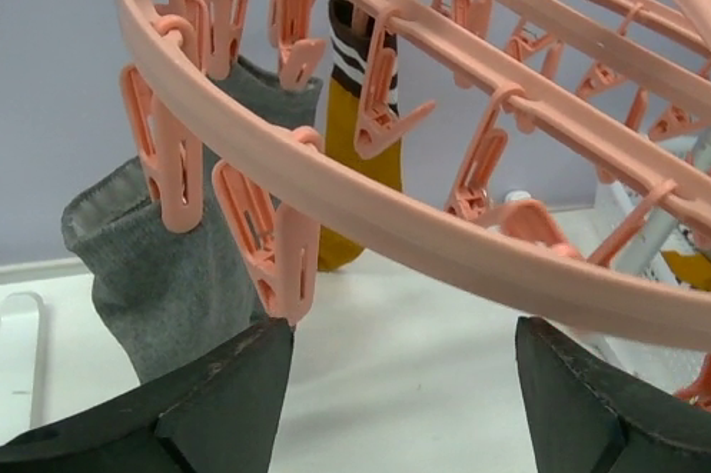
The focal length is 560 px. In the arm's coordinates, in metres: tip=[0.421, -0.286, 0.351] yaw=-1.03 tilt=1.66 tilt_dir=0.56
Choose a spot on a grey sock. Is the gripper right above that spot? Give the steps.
Grey sock: pixel (173, 293)
Spot straight below the gripper: (402, 326)
Gap right in the image ≈ -0.085 m
Gap up in the image ≈ 0.058 m
Image right, in the arm's axes = (cos(yaw), sin(yaw)) = (cos(-1.03), sin(-1.03)) = (0.515, -0.857)
Image up, in the arm's axes = (-sin(yaw), cos(yaw)) = (0.857, 0.515)
Move = gap right · image right + gap up · image up = -0.085 · (0.515, -0.857) + 0.058 · (0.857, 0.515) = (0.006, 0.103) m
Target = tip + move = (0.421, -0.286) + (0.006, 0.103) = (0.427, -0.183) m
Length of the move = √(0.006² + 0.103²) = 0.103 m
Lined up (within 0.02 m)? 0.103 ≥ 0.02, so no
